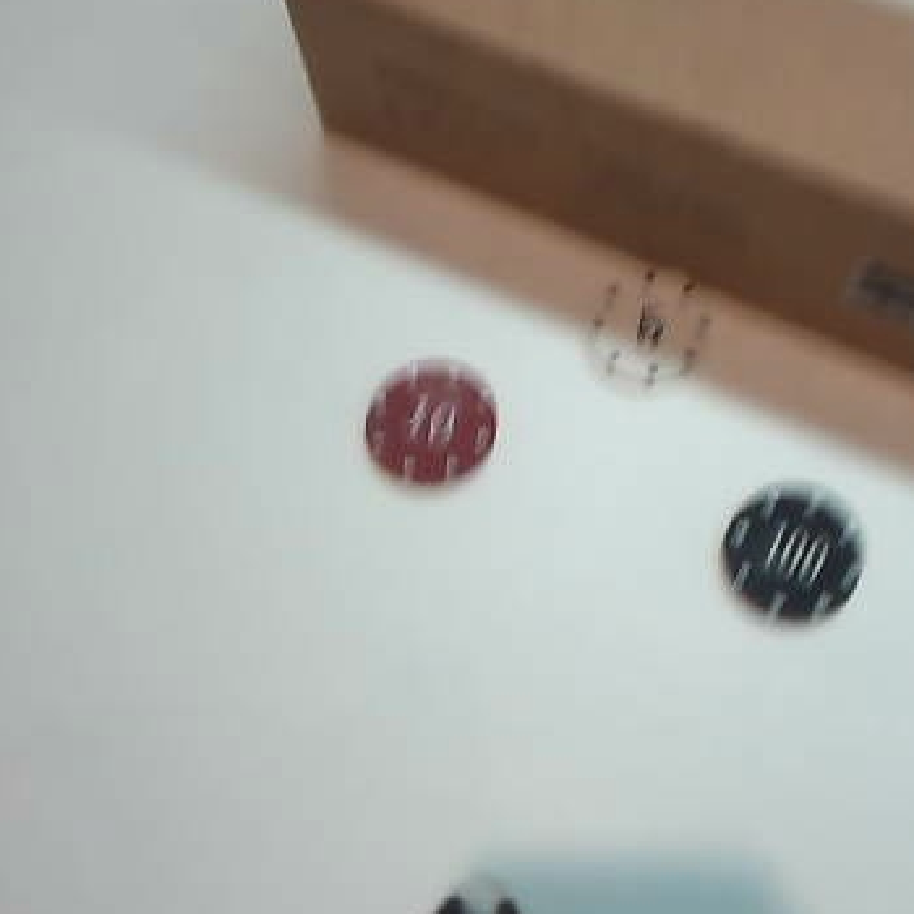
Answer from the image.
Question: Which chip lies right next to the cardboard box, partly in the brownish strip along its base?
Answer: The white chip lies right next to the cardboard box.

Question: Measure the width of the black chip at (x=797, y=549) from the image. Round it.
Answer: 4 cm

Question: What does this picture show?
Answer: A blurry view of a white surface with a red, a black and a whitish round poker-style chip lying near a brown cardboard box.

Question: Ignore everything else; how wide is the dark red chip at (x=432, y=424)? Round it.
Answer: 4 cm

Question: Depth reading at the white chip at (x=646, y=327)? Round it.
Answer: 36 cm

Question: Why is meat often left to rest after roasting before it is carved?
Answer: Resting helps the meat keep more of its juices when it is cut.

